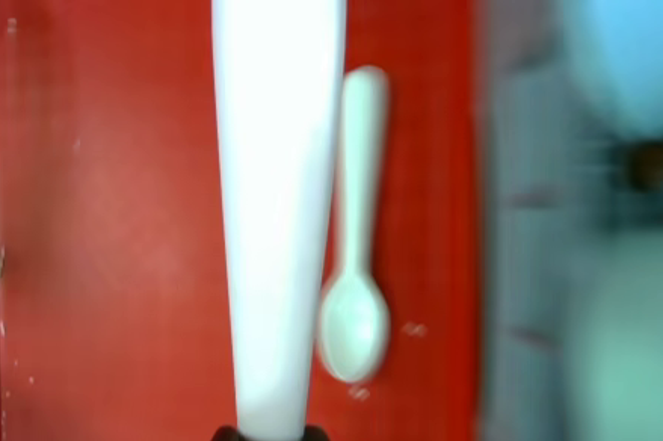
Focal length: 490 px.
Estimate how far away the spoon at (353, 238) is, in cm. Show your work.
Actual span ≈ 16.0 cm
Edges: (353, 71), (353, 382)
Span in the image = 382 − 71 = 311 px
Distance = focal length × actual span / span in the image = 490 × 16.0 / 311 = 25.2 cm
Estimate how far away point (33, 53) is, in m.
0.302
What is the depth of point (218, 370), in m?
0.279
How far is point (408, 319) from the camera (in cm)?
25.4
